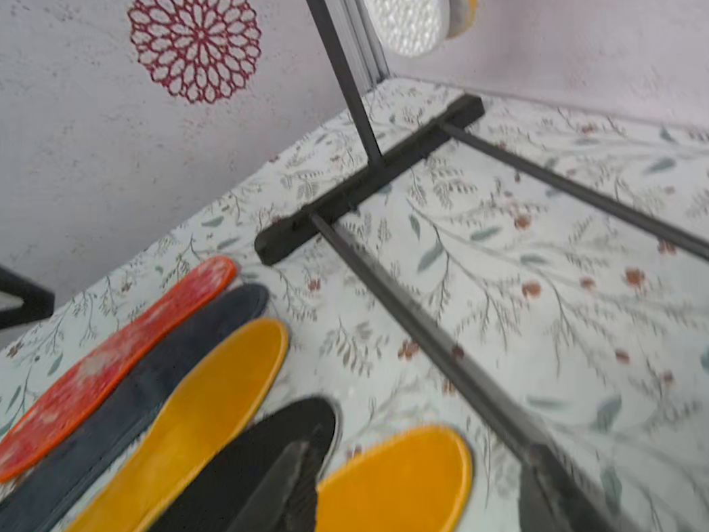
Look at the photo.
With y measured upward from the image's bottom edge, which of the yellow-edged beige insole @ x=212, y=406 or the mustard-yellow insole @ x=392, y=502 comes first when sorting by y descending?
the yellow-edged beige insole
In top-left-origin pixel coordinates, is the y of the yellow-edged beige insole @ x=212, y=406 minus the y of the mustard-yellow insole @ x=392, y=502 positive or negative?
negative
In a horizontally mirrored copy of this shot, the mustard-yellow insole @ x=392, y=502 sits on which side of the yellow-edged beige insole @ x=212, y=406, right or left?
left
If the wrist camera were remounted upside down, on which side of the yellow-edged beige insole @ x=212, y=406 would the gripper show up in its photos, right or left?
left
